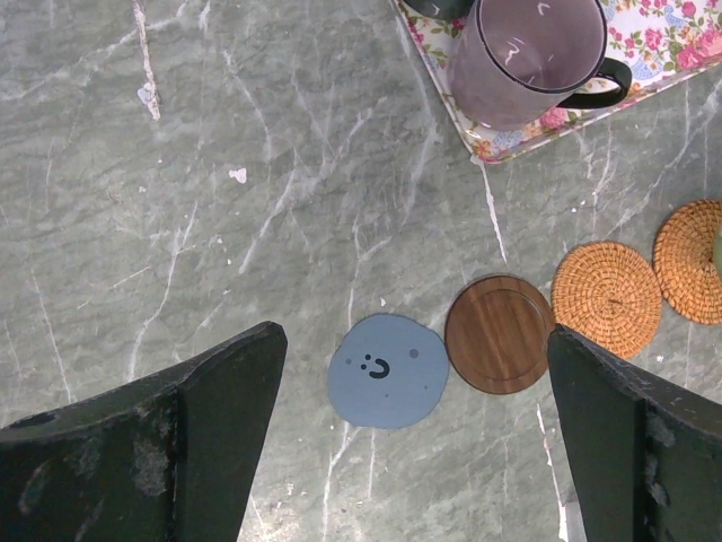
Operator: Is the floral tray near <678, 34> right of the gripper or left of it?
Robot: Right.
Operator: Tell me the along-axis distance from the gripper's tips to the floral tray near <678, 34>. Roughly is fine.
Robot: 36 centimetres.
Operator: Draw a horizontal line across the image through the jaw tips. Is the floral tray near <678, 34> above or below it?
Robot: Above.
